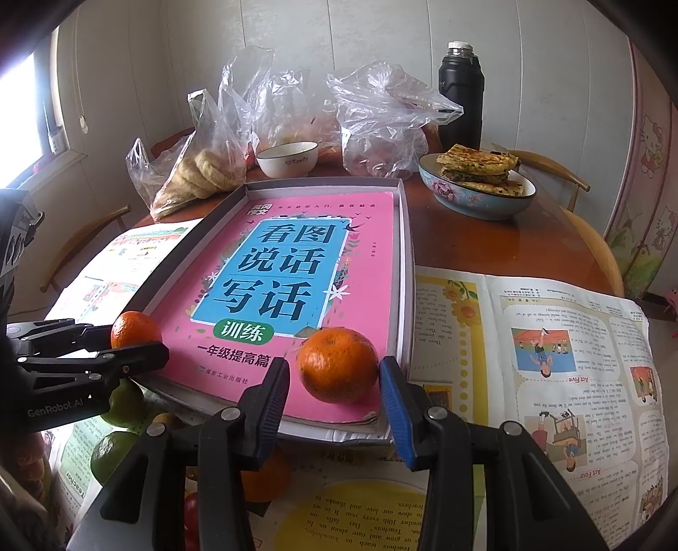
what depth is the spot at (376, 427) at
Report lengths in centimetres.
11.6 cm
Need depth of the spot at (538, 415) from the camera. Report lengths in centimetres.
12.1 cm
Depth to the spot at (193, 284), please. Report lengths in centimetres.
23.1 cm
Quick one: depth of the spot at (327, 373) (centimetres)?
11.2 cm
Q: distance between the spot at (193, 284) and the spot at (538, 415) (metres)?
0.311 m
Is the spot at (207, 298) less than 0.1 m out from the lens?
no
